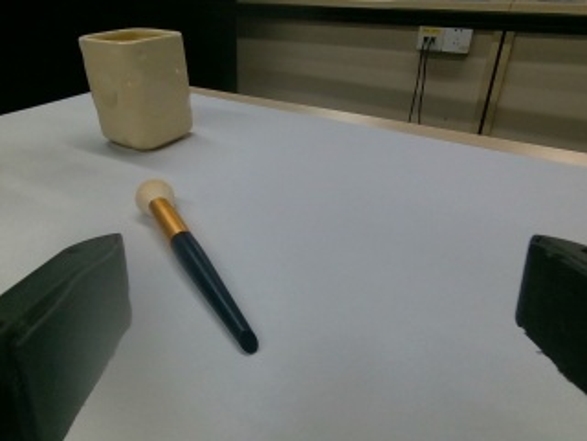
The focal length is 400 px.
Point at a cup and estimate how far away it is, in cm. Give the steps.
Pixel: (132, 57)
Opposite edges: (93, 95), (187, 81)
Apparent span = sqrt((187 - 93)^2 + (95 - 81)^2) = 95 px
Actual span: about 9.6 cm
Depth = focal length * actual span / apparent span = 400 * 9.6 / 95 = 40.4 cm
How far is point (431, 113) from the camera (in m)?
1.47
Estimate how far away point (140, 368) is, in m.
0.19
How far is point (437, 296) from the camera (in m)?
0.23
